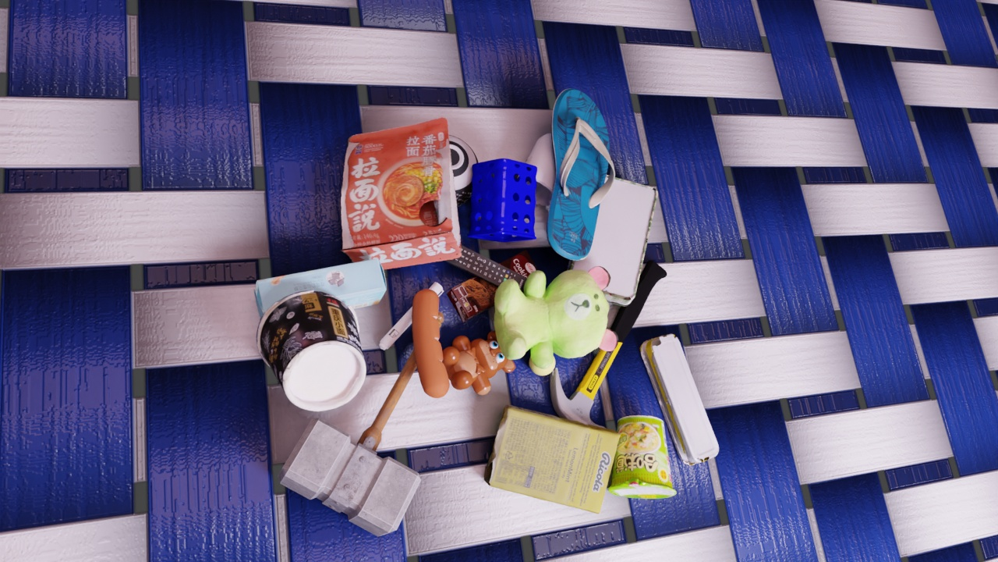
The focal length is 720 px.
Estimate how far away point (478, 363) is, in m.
1.02
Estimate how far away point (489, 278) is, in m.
1.09
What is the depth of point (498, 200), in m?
1.06
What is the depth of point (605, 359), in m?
1.14
